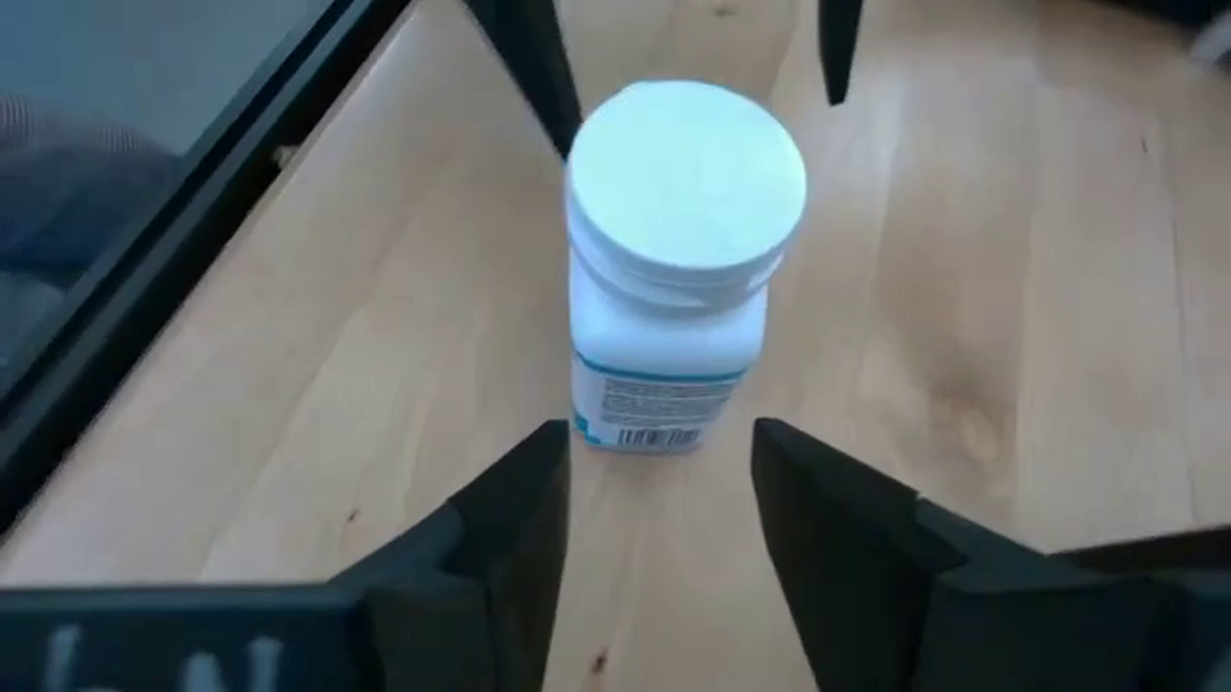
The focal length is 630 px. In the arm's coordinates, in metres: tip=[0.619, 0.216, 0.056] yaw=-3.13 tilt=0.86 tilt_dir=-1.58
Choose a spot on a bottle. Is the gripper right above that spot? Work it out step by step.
Bottle: at (672, 289)
Where the gripper would land: (648, 523)
Gap right in the image ≈ -0.003 m
Gap up in the image ≈ 0.016 m
Image right, in the arm's axes = (cos(yaw), sin(yaw)) = (cos(-3.13), sin(-3.13)) = (-1.000, -0.012)
Image up, in the arm's axes = (-sin(yaw), cos(yaw)) = (0.012, -1.000)
Move = gap right × image right + gap up × image up = -0.003 × (-1.000, -0.012) + 0.016 × (0.012, -1.000) = (0.003, -0.016) m
New position = tip + move = (0.619, 0.216) + (0.003, -0.016) = (0.622, 0.200) m
Length of the move = √(0.003² + (-0.016)²) = 0.016 m
Lined up (within 0.02 m)? 0.016 < 0.02, so yes
